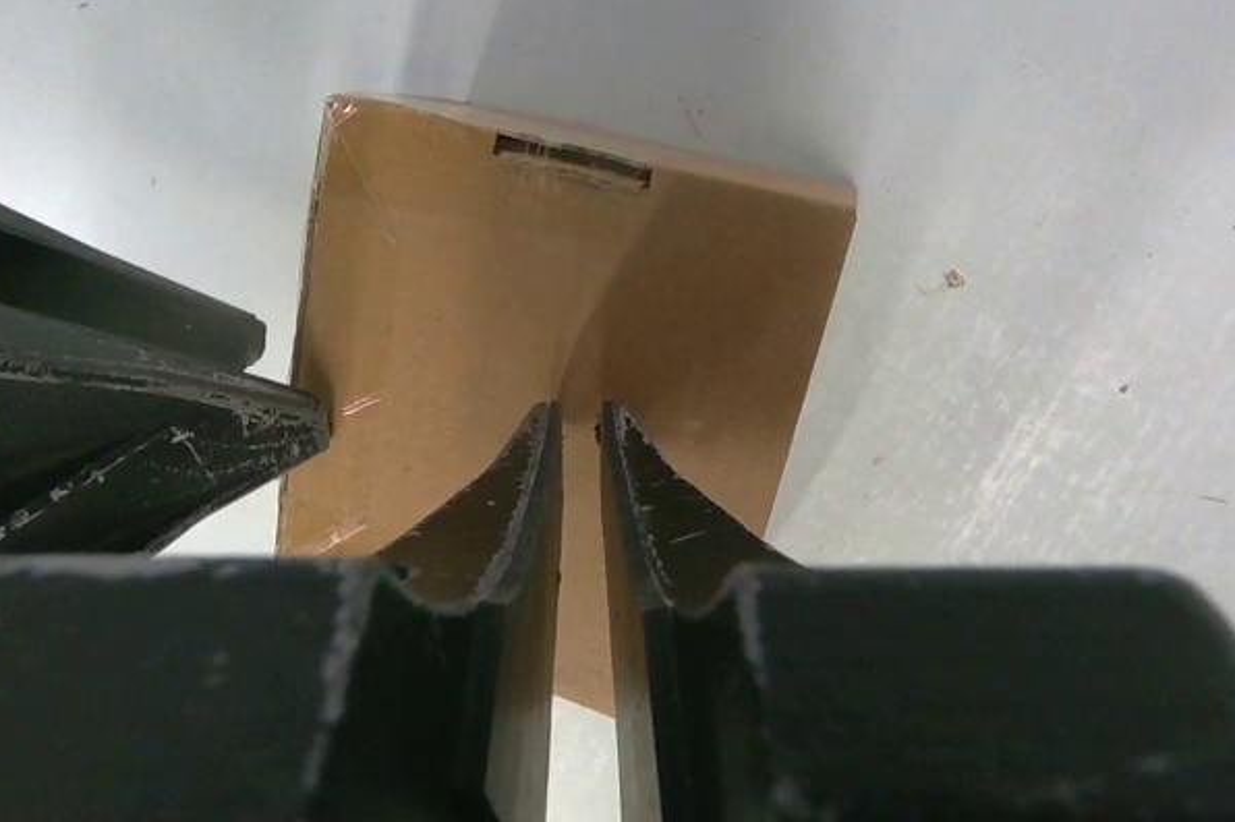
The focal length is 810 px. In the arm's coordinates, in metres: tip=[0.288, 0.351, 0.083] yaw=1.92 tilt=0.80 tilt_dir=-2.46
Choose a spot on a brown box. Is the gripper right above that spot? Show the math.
Brown box: pixel (506, 263)
Spot straight below the gripper: (664, 362)
Offset right in the picture ≈ -0.014 m
Offset up in the picture ≈ 0.029 m
Picture right, in the arm's axes = (cos(yaw), sin(yaw)) = (cos(1.92), sin(1.92)) = (-0.342, 0.940)
Picture up, in the arm's axes = (-sin(yaw), cos(yaw)) = (-0.940, -0.342)
Move = offset right × picture right + offset up × picture up = -0.014 × (-0.342, 0.940) + 0.029 × (-0.940, -0.342) = (-0.022, -0.023) m
New position = tip + move = (0.288, 0.351) + (-0.022, -0.023) = (0.266, 0.328) m
Length of the move = √((-0.022)² + (-0.023)²) = 0.032 m
Lined up (within 0.02 m)? 0.032 ≥ 0.02, so no
